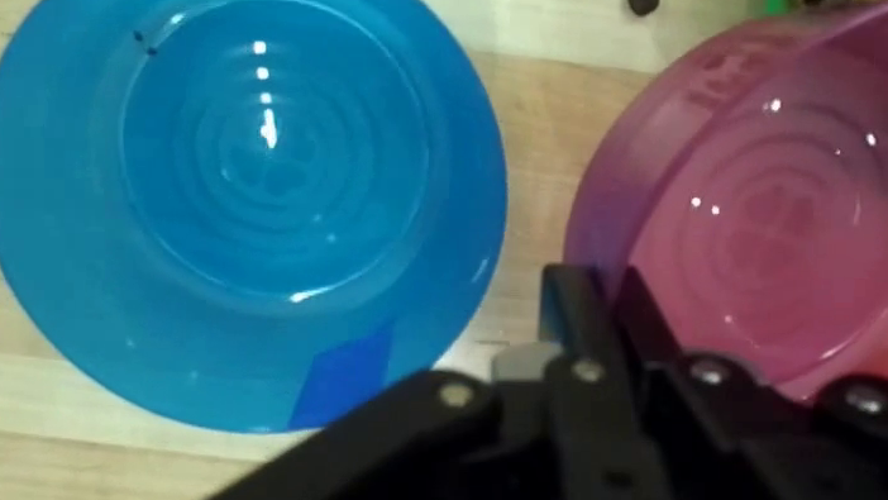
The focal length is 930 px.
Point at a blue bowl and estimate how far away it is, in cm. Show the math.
Location: (246, 170)
Edges: (18, 300), (459, 48)
Size in the image = √((459 - 18)² + (300 - 48)²) = 508 px
Actual size ≈ 13.7 cm
Distance = focal length · actual size / size in the image = 930 · 13.7 / 508 = 25.1 cm
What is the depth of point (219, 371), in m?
0.261
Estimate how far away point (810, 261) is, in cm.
20.2
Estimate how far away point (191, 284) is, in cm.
26.0
